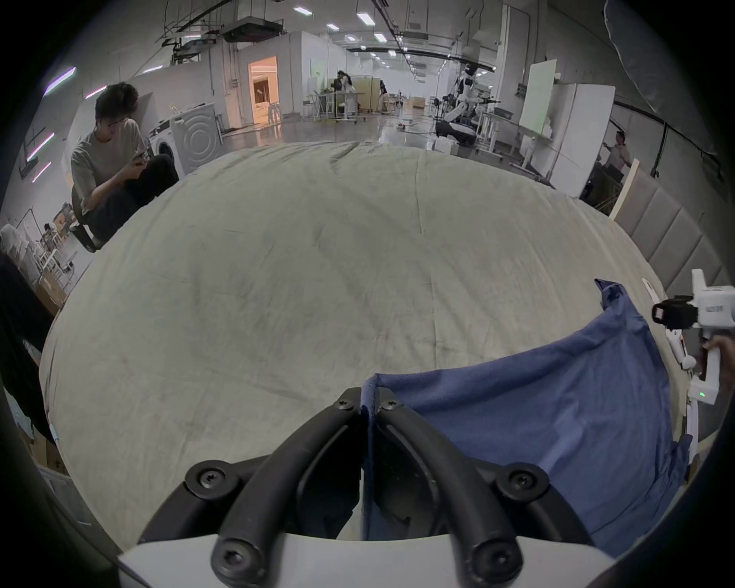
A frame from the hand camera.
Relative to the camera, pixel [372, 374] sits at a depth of 17.6 cm.
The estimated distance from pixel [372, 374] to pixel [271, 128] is 597.7 cm.
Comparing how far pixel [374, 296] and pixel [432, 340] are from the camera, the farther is pixel [374, 296].
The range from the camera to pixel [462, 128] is 270.0 cm.
